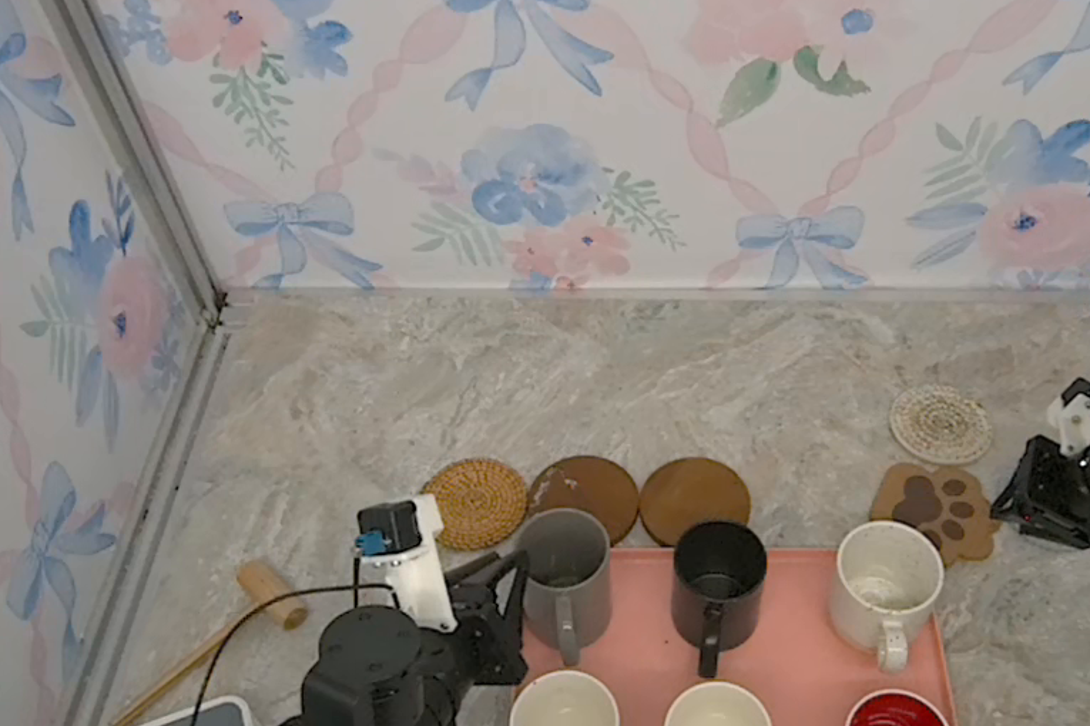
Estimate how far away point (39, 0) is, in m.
0.936
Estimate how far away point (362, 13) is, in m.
1.001
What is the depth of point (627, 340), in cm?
119.7
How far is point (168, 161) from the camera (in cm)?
111.3
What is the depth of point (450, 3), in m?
0.990
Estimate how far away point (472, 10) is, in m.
1.002
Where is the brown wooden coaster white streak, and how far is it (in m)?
(586, 484), 1.058 m
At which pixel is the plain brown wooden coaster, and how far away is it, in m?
(673, 496), 1.050 m
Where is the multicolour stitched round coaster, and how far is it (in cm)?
(942, 423), 111.0 cm
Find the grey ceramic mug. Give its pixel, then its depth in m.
(566, 561), 0.881 m
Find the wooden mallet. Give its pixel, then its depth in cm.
(258, 585), 97.7 cm
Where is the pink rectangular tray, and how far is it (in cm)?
(800, 665), 94.4 cm
